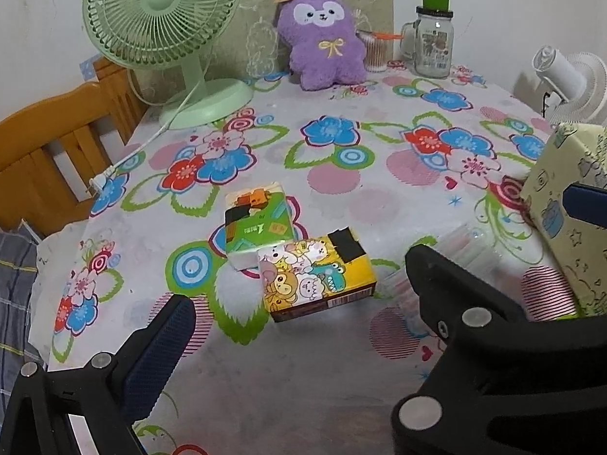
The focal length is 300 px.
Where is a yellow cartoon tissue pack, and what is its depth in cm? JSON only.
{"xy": [323, 272], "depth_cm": 19.3}
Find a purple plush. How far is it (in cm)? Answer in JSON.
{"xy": [315, 22], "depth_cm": 43.2}
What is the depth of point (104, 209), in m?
0.298
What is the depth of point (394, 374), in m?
0.161
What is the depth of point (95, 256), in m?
0.242
